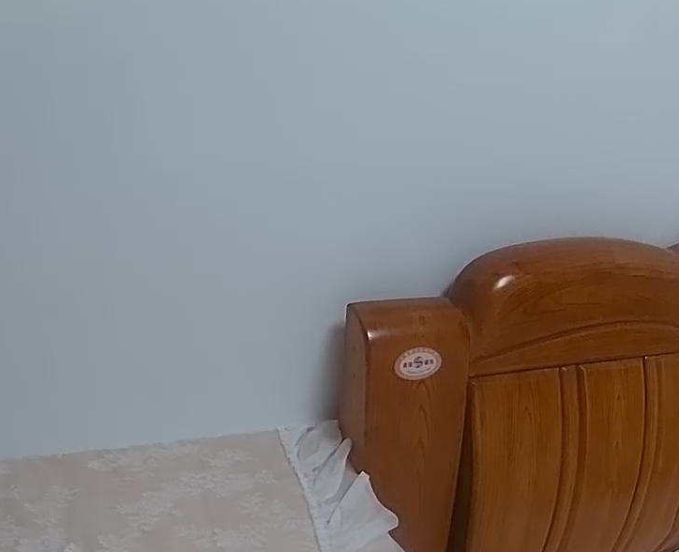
Q1. distance camera the spot at pixel (1, 550)
I need it in centimeters. Leave out the unit.
A1. 48.1

Q2. Say the depth of the spot at pixel (113, 354). I need it in centimeters. Leave out the unit.
A2. 63.4

Q3. From the spot at pixel (358, 284), how far is the spot at pixel (285, 202)? I need it in centimeters. Leave out the unit.
A3. 14.0

Q4. how far is the spot at pixel (409, 395) from the spot at pixel (567, 340) in real life
I need it in centimeters. Leave out the unit.
A4. 24.7

Q5. Give the depth of the spot at pixel (358, 284) relative to the camera. I need it in centimeters. Leave out the unit.
A5. 71.1

Q6. i need the depth for the spot at pixel (310, 347)
I need it in centimeters. Leave out the unit.
A6. 71.9

